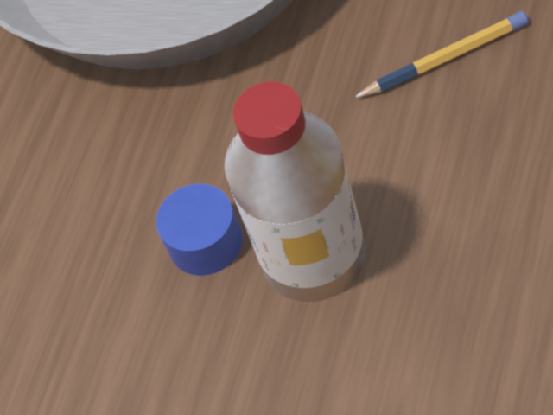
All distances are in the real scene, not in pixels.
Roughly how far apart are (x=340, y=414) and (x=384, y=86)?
0.615ft

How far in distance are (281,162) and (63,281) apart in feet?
0.571

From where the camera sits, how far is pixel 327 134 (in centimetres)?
64.2

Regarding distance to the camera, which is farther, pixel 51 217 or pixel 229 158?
pixel 51 217

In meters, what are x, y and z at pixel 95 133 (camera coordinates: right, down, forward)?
(-0.100, -0.041, 0.788)

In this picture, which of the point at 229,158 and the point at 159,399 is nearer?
the point at 229,158

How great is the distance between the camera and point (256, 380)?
69.2 cm

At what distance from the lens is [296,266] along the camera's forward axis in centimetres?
67.8

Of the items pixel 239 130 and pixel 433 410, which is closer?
pixel 239 130

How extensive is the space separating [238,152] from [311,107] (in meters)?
0.144

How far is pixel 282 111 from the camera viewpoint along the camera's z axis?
0.613m

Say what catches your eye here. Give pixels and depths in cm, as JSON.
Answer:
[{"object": "bottle", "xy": [294, 194], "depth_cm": 63.1}, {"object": "cylinder", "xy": [200, 229], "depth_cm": 71.2}]

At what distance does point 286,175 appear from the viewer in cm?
62.6

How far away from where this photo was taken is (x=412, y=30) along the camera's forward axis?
0.786m

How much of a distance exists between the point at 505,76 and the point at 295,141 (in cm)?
18.6

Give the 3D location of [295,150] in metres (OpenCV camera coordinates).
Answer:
(0.009, -0.025, 0.623)

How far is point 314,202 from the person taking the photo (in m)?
0.637

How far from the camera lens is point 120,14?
826 mm
